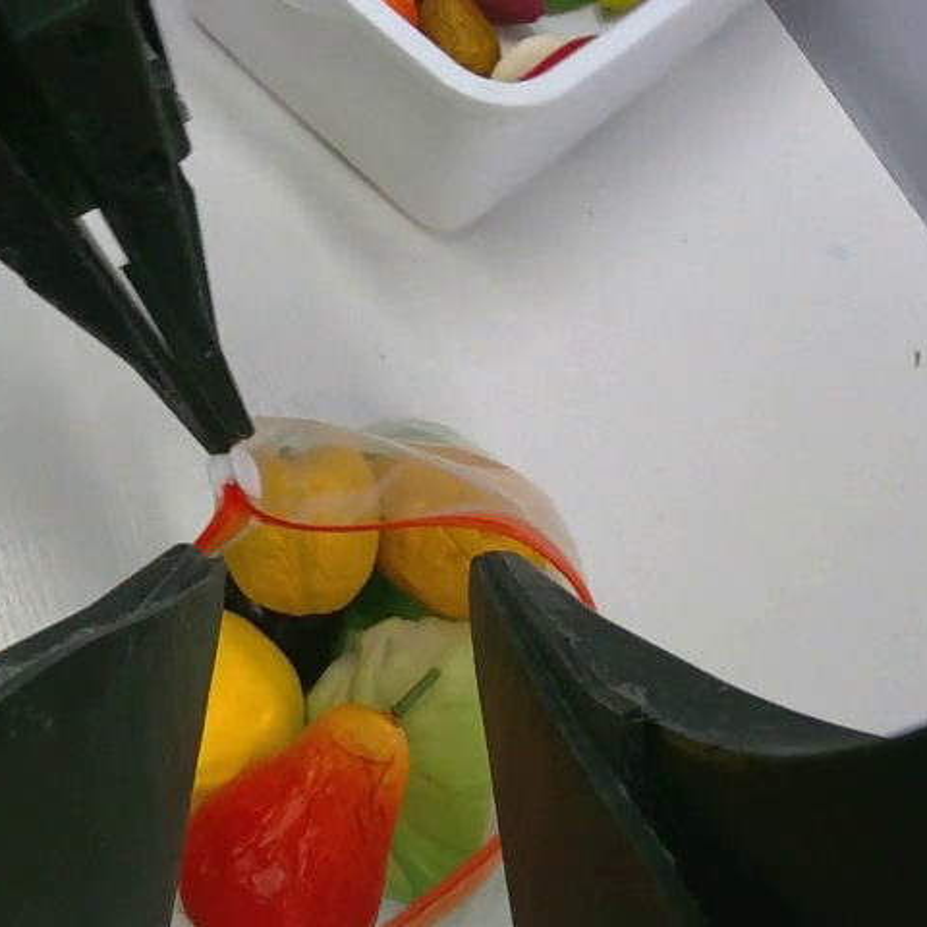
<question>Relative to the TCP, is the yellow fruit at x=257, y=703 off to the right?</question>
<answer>No</answer>
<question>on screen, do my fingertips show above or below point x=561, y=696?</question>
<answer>Above</answer>
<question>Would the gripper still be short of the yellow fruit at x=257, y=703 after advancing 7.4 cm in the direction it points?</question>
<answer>No</answer>
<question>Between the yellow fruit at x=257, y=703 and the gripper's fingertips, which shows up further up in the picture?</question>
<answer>The gripper's fingertips</answer>
